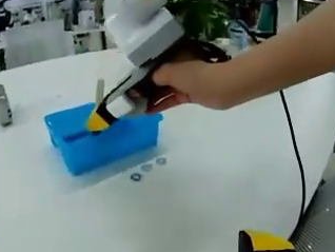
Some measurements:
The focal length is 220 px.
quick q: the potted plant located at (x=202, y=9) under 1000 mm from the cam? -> yes
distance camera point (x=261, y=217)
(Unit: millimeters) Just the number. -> 254
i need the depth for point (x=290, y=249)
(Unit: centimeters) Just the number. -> 8.0
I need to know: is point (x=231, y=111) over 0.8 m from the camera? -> no
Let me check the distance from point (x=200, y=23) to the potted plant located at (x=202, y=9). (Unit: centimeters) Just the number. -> 4.9
